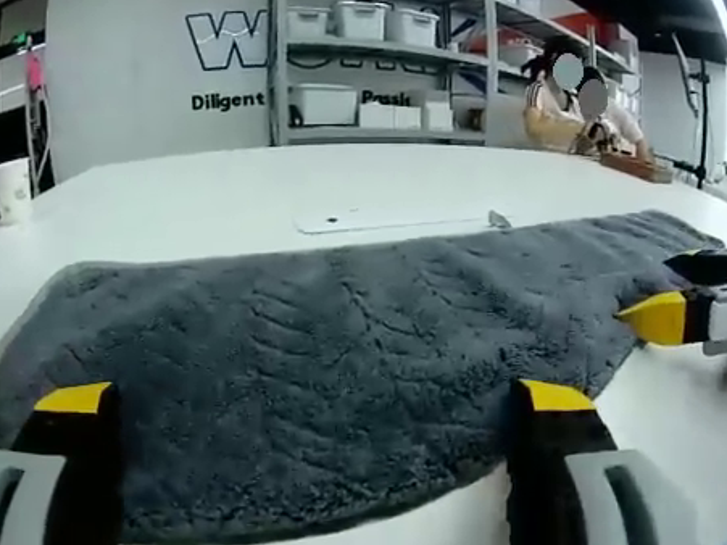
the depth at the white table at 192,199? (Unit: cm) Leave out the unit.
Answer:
36.5
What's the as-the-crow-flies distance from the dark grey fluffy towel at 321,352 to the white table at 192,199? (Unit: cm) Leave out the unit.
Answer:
31.4
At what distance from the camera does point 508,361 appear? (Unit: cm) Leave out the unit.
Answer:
14.1
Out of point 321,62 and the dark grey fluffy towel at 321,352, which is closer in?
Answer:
dark grey fluffy towel at 321,352
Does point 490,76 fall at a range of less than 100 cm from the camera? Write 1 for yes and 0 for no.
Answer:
0
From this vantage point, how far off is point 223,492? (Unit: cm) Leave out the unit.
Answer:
7.8
